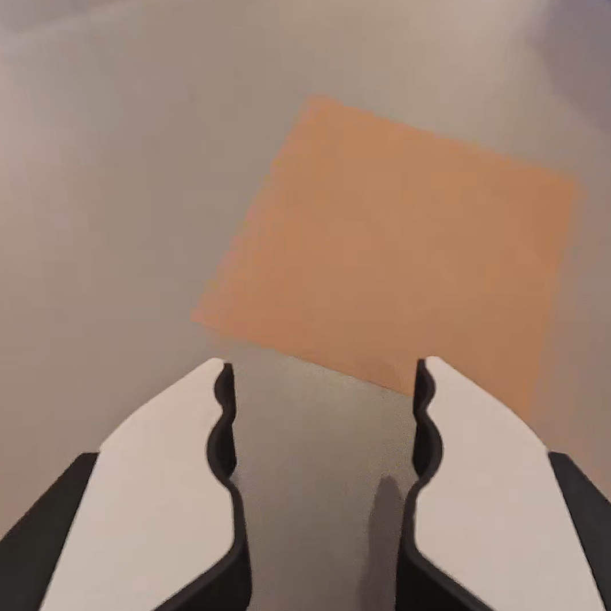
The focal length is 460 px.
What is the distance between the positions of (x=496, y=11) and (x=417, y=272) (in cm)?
20.7

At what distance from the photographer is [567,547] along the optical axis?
2.49 inches

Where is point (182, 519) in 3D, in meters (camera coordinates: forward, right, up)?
(0.072, -0.020, -0.036)

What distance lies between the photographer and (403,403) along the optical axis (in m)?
0.192

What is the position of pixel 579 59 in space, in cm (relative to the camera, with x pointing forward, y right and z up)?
(30.9, 16.9, 14.4)

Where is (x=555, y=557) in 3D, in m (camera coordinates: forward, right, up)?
(0.062, 0.038, -0.038)

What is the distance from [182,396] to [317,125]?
20.7cm

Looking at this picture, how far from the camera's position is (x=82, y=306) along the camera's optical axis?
21.4cm

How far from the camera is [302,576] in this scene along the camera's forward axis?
0.155m

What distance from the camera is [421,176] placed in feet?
0.846

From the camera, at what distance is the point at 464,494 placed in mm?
74

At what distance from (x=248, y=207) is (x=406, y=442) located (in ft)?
0.454

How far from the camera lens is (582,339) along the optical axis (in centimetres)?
20.9

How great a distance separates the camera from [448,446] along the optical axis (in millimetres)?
87

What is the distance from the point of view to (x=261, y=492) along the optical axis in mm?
171
